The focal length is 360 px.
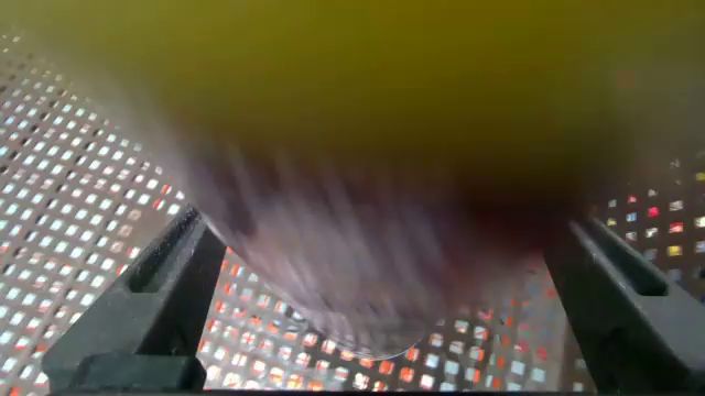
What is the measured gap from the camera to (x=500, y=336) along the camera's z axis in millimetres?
197

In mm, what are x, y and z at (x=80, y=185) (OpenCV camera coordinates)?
(-180, -12, 237)

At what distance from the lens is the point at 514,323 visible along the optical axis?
19.8 cm

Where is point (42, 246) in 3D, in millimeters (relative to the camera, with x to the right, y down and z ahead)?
(-196, 28, 225)

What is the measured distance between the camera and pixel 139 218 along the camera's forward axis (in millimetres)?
230

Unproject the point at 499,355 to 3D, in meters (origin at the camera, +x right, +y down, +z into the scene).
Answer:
(0.081, 0.084, 0.195)

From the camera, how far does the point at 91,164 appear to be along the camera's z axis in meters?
0.239

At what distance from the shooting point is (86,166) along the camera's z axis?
0.782 ft

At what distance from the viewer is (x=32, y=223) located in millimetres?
228

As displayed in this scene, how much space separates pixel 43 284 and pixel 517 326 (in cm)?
28.4

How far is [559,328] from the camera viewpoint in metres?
0.196

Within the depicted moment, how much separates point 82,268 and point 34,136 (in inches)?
4.13

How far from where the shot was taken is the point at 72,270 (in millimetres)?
222

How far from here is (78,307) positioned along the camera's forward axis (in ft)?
0.705
